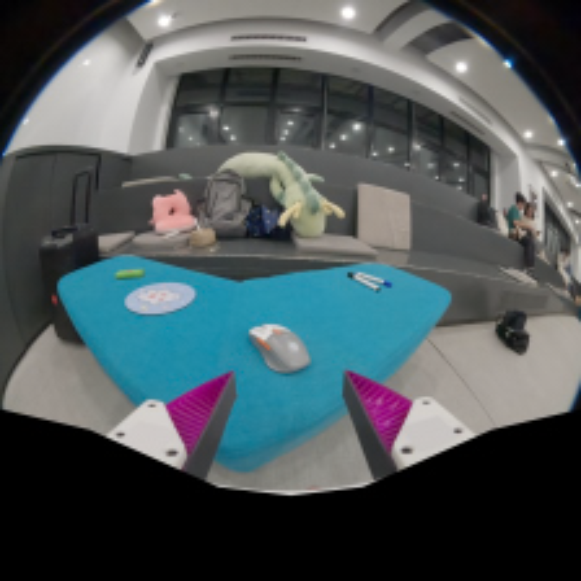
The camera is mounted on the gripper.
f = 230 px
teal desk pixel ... 156,351
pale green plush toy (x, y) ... 276,190
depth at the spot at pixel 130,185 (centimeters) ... 126.2
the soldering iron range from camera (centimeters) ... no soldering iron in view
